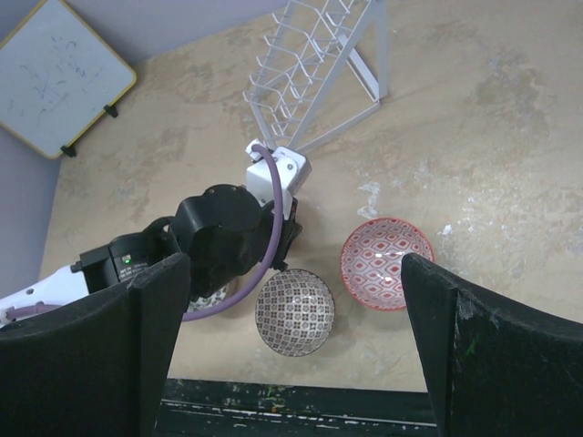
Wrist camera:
Question: quick check: the pink bowl @ (x=375, y=249) left or right of the tool tip
Answer: Relative to the gripper, the pink bowl @ (x=375, y=249) is on the right.

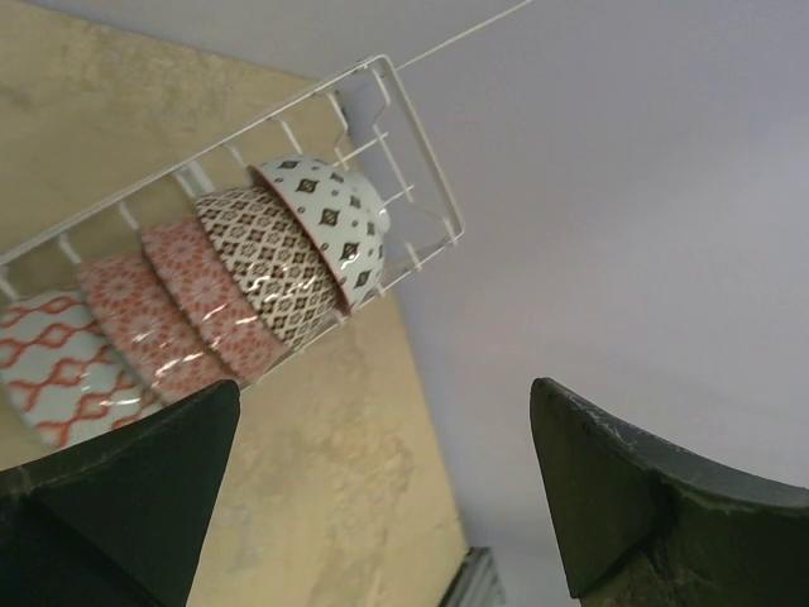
Question: quick check: the red-and-white patterned ceramic bowl @ (x=135, y=312) left or right of the tool tip
Answer: Relative to the gripper, the red-and-white patterned ceramic bowl @ (x=135, y=312) is on the left.

